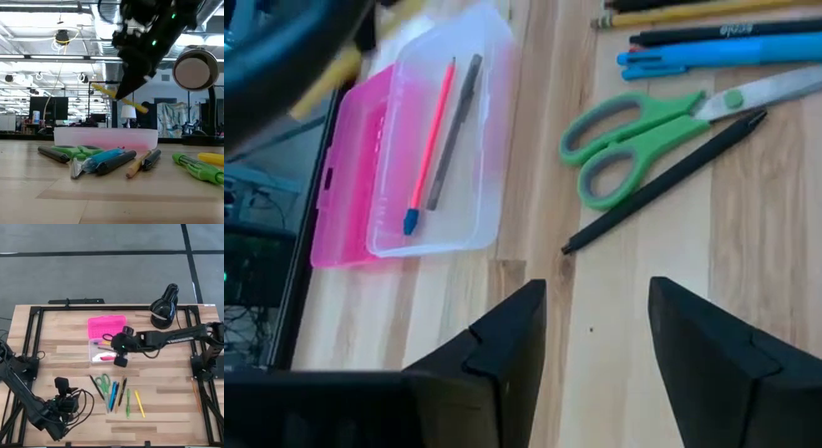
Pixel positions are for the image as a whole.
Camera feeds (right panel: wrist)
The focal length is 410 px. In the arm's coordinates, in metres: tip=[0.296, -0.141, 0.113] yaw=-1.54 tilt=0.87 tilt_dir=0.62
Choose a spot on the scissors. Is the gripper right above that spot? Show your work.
Scissors: pixel (642, 131)
Going straight down, the gripper lands at: (719, 332)
Offset right in the image ≈ -0.029 m
Offset up in the image ≈ 0.125 m
Image right, in the arm's axes = (cos(yaw), sin(yaw)) = (cos(-1.54), sin(-1.54)) = (0.031, -1.000)
Image up, in the arm's axes = (-sin(yaw), cos(yaw)) = (1.000, 0.031)
Move = offset right × image right + offset up × image up = -0.029 × (0.031, -1.000) + 0.125 × (1.000, 0.031) = (0.124, 0.033) m
Target = tip + move = (0.296, -0.141) + (0.124, 0.033) = (0.420, -0.108) m
Length of the move = √(0.124² + 0.033²) = 0.128 m
Lined up (within 0.02 m)? 0.128 ≥ 0.02, so no
